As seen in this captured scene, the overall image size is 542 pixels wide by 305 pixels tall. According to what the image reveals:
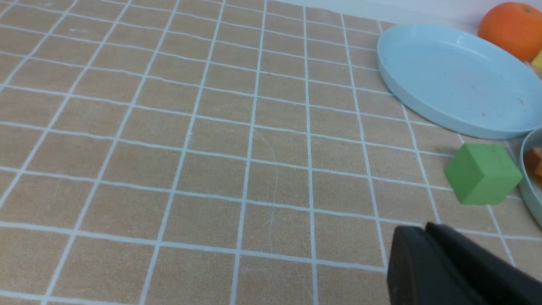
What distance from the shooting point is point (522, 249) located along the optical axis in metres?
0.281

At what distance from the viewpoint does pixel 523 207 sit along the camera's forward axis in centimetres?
31.2

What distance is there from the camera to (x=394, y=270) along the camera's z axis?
11.3cm

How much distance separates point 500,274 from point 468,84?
384 mm

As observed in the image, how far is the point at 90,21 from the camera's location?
0.378m

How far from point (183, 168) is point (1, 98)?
14.6 centimetres

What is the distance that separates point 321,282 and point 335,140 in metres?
0.130

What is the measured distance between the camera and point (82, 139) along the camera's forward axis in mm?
277

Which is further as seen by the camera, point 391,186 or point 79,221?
point 391,186

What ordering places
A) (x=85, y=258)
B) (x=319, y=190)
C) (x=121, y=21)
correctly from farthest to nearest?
(x=121, y=21) > (x=319, y=190) > (x=85, y=258)

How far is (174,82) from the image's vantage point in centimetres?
33.8

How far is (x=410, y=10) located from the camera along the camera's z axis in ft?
1.736

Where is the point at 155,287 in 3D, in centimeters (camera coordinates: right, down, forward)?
(-6.3, 7.4, 21.5)

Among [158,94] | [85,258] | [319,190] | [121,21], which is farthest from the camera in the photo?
[121,21]

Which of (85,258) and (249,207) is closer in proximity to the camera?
(85,258)

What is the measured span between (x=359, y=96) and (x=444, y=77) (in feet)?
0.385

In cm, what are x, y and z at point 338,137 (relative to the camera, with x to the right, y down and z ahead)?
(5.7, -1.2, 32.9)

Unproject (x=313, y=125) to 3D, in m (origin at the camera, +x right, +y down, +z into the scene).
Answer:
(0.036, -0.023, 0.334)

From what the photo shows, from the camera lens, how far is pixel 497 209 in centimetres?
30.5

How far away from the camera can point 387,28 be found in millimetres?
490

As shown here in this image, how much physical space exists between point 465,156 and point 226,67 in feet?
0.715

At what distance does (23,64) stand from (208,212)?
8.03 inches

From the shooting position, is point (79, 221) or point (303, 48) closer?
point (79, 221)
